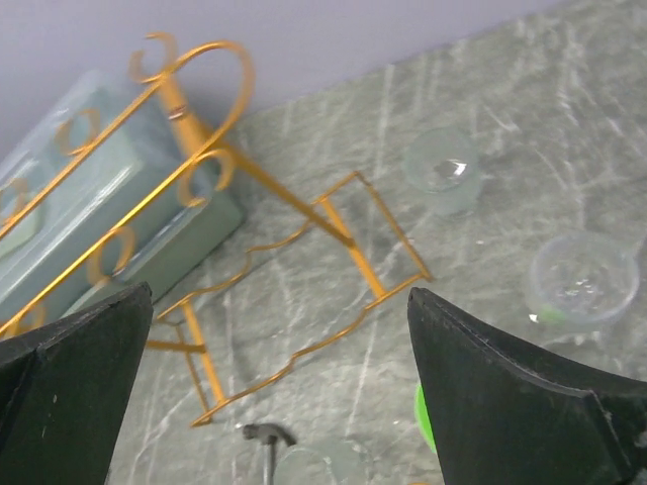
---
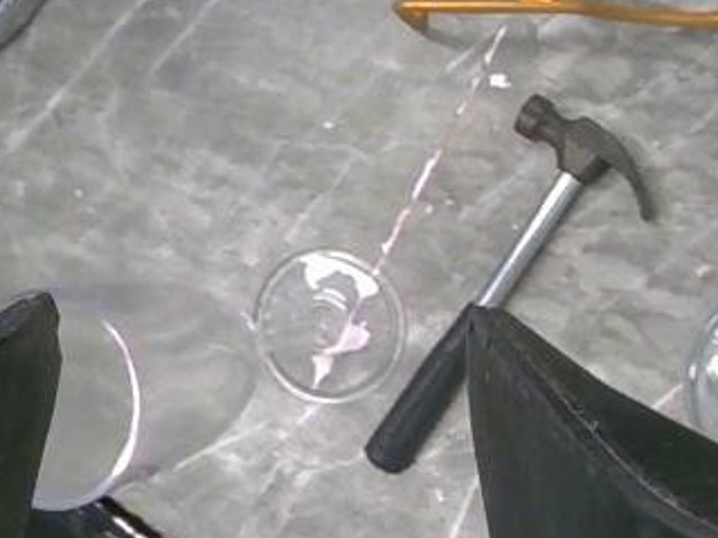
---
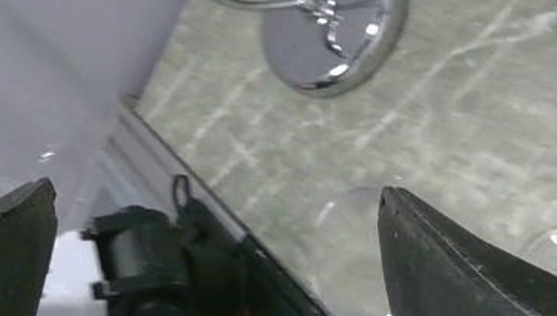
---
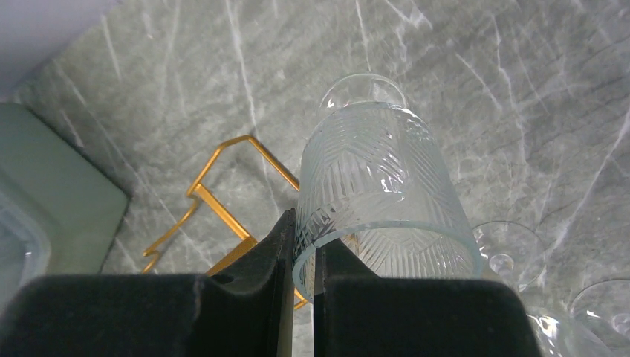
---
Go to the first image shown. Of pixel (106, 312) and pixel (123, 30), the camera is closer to pixel (106, 312).
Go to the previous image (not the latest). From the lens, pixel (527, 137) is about 447 mm away.
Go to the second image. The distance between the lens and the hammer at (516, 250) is 400 mm.
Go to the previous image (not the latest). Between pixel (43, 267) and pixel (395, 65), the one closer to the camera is pixel (43, 267).
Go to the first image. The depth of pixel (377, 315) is 523 mm.
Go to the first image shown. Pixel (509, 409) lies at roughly 81 mm from the camera.
